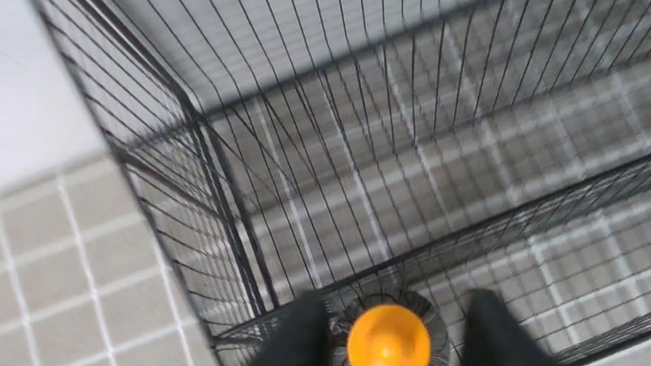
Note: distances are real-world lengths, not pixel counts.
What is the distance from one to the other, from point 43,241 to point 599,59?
407 mm

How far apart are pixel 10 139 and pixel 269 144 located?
0.157 m

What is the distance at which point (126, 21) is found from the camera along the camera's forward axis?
0.321m

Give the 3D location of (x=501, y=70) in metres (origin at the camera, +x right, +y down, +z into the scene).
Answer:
(0.124, -0.080, 0.455)

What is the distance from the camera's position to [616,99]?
0.442m

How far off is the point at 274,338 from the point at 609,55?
425mm

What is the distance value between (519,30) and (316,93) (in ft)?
0.499

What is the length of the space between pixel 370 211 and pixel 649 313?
19.2 centimetres

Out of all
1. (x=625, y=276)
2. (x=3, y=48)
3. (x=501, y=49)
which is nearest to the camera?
(x=3, y=48)

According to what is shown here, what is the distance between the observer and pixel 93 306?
45.8 cm

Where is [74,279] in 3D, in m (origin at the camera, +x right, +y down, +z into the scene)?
(-0.169, 0.065, 0.464)

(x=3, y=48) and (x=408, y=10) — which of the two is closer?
(x=3, y=48)

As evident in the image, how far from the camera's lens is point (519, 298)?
423 millimetres

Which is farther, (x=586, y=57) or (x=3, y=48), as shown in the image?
(x=586, y=57)

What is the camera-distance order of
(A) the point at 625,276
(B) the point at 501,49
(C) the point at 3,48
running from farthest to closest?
(B) the point at 501,49
(A) the point at 625,276
(C) the point at 3,48

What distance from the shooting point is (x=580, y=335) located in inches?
16.28

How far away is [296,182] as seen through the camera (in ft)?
1.491

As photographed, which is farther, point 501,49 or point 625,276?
point 501,49

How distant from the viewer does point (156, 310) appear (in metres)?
0.452

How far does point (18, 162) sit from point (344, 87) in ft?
0.715

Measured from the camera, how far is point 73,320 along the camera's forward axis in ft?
1.502

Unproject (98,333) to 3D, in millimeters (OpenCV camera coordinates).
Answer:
(-150, 100, 454)

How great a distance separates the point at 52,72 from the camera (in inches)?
14.06
